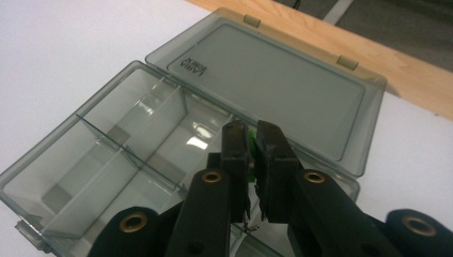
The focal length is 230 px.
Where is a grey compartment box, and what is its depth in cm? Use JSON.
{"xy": [119, 160], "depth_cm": 15.8}
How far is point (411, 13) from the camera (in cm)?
136.2
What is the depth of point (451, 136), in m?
0.218
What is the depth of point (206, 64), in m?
0.230
